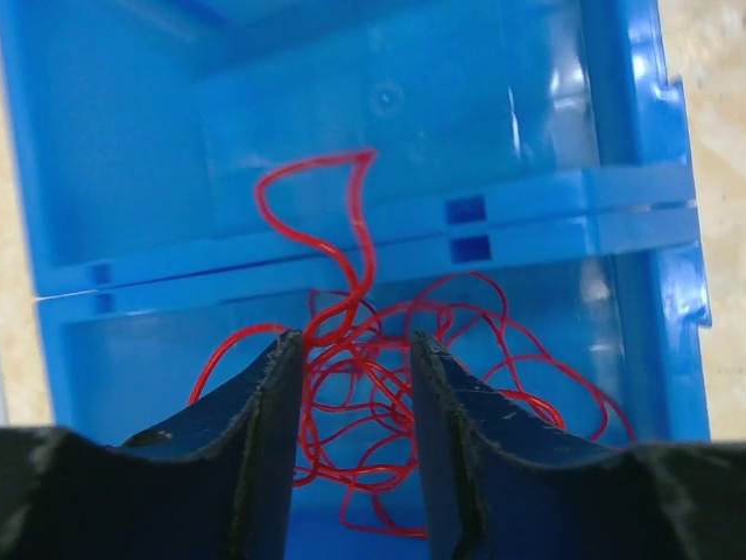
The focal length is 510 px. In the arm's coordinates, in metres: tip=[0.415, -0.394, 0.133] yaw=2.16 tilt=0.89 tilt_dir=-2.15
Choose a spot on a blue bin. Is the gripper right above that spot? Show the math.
Blue bin: at (514, 105)
Going straight down, the gripper lands at: (454, 305)
Offset right in the image ~ 0.026 m
Offset up in the image ~ 0.095 m
Image right, in the arm's axes = (cos(yaw), sin(yaw)) = (cos(2.16), sin(2.16)) = (-0.556, 0.831)
Image up, in the arm's axes = (-sin(yaw), cos(yaw)) = (-0.831, -0.556)
Move = offset right * image right + offset up * image up = 0.026 * (-0.556, 0.831) + 0.095 * (-0.831, -0.556) = (-0.093, -0.031) m
Target = tip + move = (0.415, -0.394) + (-0.093, -0.031) = (0.322, -0.425) m
Length of the move = sqrt((-0.093)**2 + (-0.031)**2) = 0.098 m
Lined up (within 0.02 m)? 0.098 >= 0.02, so no
